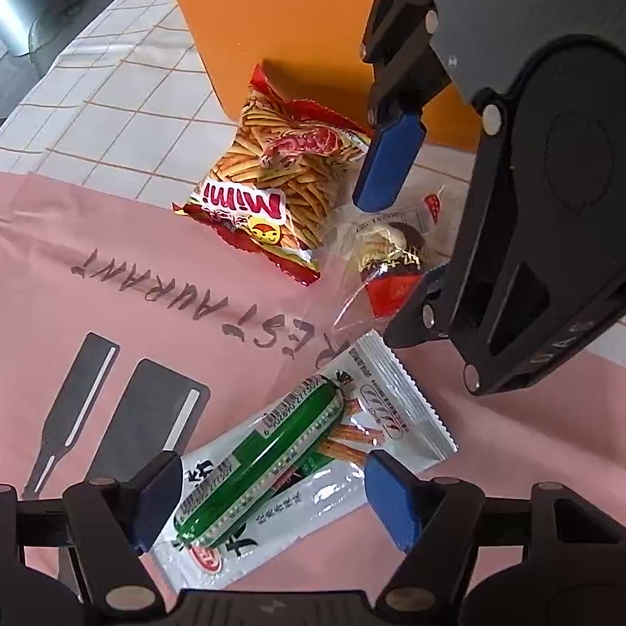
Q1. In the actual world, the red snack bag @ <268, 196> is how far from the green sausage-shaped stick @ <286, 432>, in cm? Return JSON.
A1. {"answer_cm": 10.2}

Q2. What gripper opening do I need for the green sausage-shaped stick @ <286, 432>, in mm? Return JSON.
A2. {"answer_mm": 20}

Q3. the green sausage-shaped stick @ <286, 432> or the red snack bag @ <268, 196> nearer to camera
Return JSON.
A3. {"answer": "green sausage-shaped stick"}

